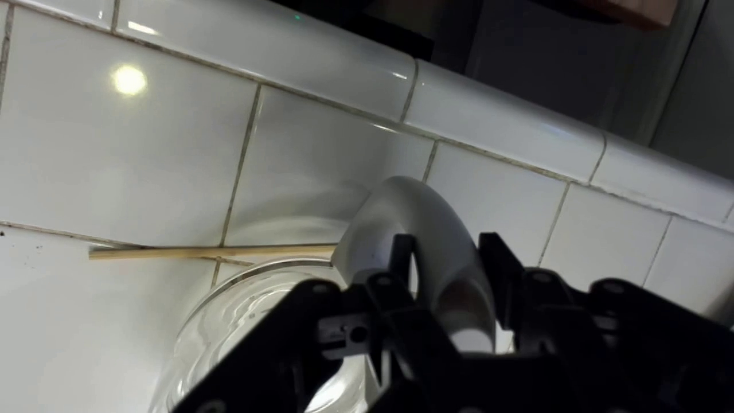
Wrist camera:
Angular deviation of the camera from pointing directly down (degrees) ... 21
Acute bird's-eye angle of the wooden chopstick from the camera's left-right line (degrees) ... 5
